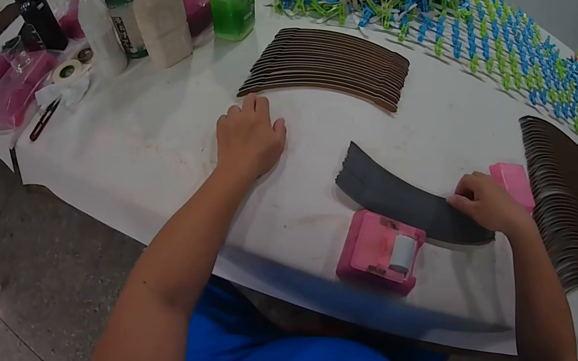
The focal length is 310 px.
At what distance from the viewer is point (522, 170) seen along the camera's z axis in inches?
18.94

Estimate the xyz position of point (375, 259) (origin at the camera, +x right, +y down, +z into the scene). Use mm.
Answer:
(117, 107, 396)

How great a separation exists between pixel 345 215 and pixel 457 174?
0.231 m

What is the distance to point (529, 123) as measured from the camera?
564 mm

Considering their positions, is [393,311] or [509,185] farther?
[509,185]

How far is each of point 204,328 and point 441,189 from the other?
18.39 inches

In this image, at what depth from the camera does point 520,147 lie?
0.536 metres

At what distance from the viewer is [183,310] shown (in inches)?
11.90

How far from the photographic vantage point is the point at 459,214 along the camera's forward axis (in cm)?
45.2

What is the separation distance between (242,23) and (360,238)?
0.476 metres

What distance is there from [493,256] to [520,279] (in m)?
0.107

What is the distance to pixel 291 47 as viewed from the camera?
0.592m

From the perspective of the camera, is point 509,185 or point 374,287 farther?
point 509,185

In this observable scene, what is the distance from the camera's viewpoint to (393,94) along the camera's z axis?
555mm

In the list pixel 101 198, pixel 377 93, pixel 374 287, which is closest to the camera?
pixel 374 287

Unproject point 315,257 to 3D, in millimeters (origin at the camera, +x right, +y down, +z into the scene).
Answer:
(37, 110, 426)

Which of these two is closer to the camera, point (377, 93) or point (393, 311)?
point (393, 311)

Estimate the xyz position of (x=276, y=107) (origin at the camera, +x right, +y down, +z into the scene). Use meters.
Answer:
(-0.022, -0.129, 0.534)

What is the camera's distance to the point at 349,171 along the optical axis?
48.0cm

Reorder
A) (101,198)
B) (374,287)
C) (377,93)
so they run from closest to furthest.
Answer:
(374,287), (101,198), (377,93)

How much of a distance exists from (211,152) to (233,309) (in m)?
0.275

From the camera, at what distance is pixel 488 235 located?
17.43 inches

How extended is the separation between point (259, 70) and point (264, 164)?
0.712 ft
